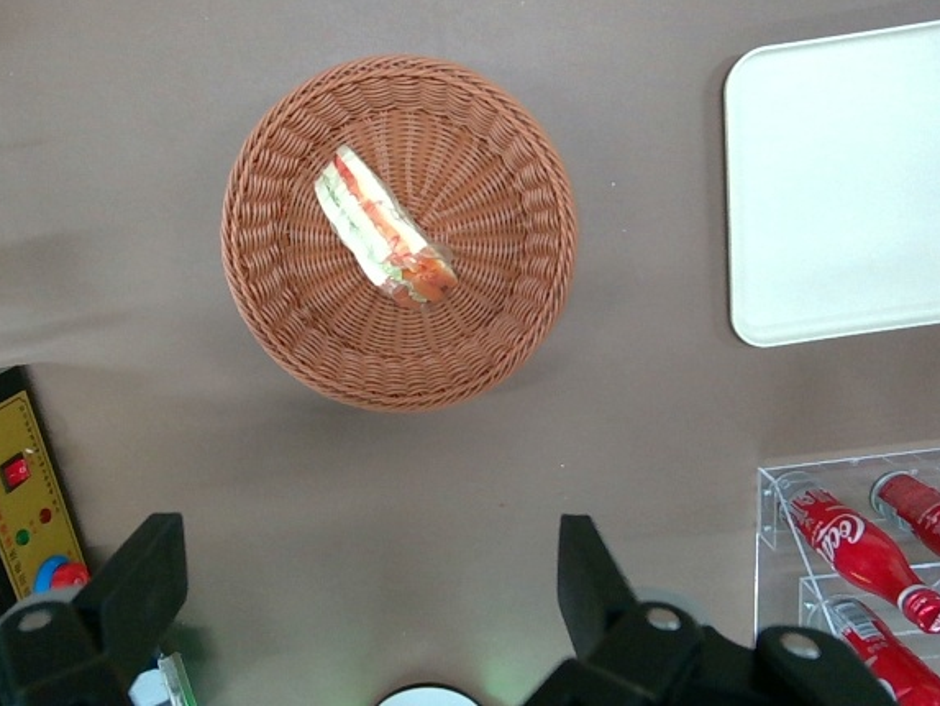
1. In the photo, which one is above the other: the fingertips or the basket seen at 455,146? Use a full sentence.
The basket seen at 455,146 appears above the fingertips in the photo.
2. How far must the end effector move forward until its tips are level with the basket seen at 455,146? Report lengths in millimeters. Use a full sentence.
The forward distance from the fingertips along the approach axis to the basket seen at 455,146 is 412 millimetres.
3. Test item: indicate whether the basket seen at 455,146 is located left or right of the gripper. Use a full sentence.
To reach the basket seen at 455,146, the hand has to go right.
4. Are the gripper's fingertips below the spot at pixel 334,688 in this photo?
No.
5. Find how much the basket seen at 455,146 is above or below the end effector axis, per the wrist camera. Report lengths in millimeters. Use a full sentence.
In the end effector frame, the vertical misalignment between the approach axis and the basket seen at 455,146 is 135 millimetres up.
